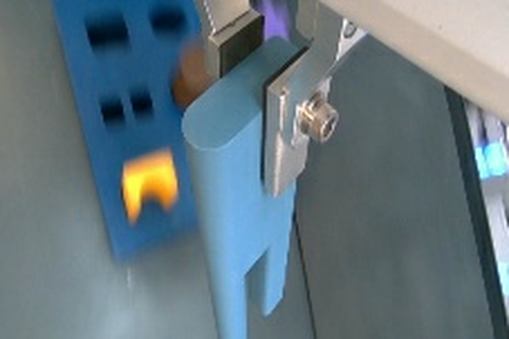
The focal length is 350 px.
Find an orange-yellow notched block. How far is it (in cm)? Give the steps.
Pixel: (151, 176)
Edges: (125, 194), (176, 177)
Size in the image = √((176 - 125)² + (194 - 177)²) = 54 px
Real size ≈ 5.0 cm
Distance from the camera = focal length · real size / size in the image = 350 · 5.0 / 54 = 32.4 cm
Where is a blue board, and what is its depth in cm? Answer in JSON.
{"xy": [122, 43], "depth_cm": 42.5}
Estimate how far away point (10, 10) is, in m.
0.400
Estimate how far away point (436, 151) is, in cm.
41.0
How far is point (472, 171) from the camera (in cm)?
39.8
